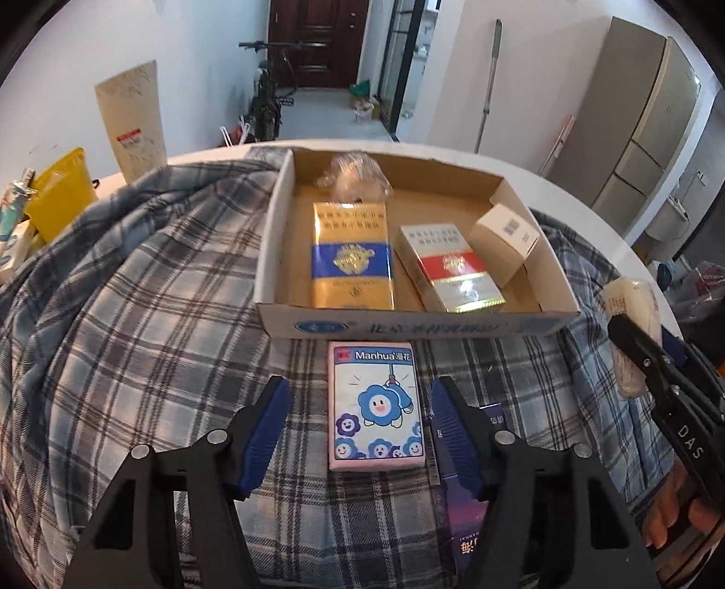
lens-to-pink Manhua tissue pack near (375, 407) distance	13.6 centimeters
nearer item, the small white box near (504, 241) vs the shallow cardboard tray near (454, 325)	The shallow cardboard tray
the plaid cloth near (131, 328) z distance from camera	16.1 centimeters
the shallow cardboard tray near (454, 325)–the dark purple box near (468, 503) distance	11.0 centimeters
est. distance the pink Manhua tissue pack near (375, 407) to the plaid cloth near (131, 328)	18.7 centimeters
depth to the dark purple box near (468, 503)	11.1 centimeters
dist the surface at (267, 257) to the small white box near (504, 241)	17.6 centimeters
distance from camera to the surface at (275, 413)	8.6 centimeters
